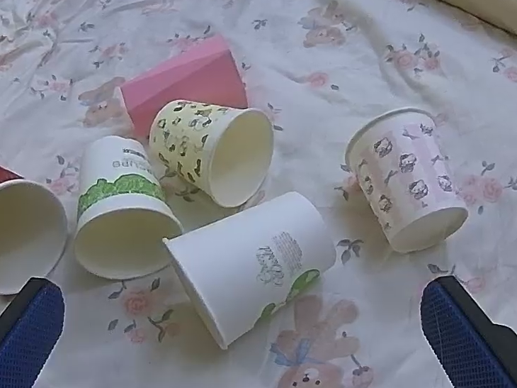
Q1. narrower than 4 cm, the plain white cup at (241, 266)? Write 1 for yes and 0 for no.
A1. 0

